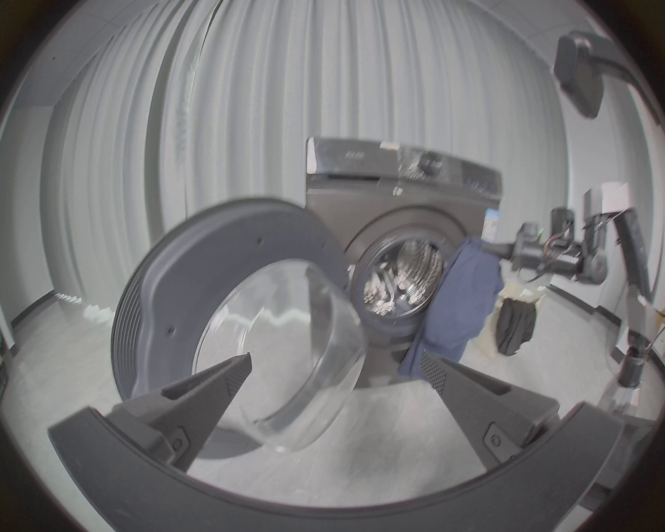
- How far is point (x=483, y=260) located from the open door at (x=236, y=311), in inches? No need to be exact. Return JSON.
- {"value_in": 18}
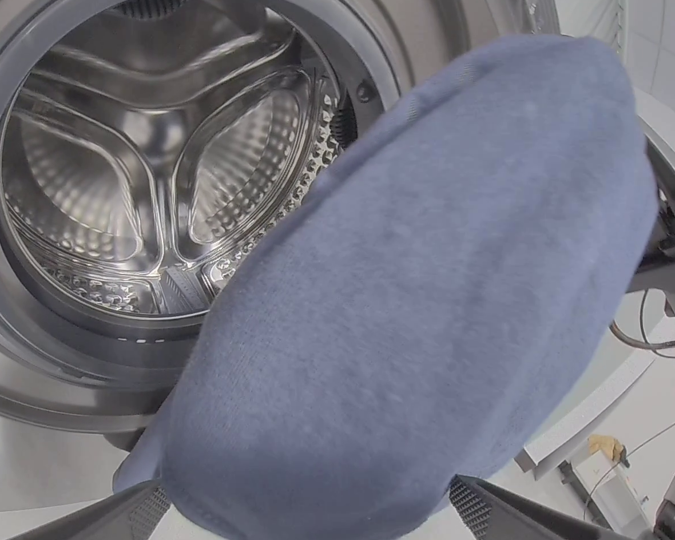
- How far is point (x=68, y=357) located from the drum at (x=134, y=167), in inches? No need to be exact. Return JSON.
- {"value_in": 12}
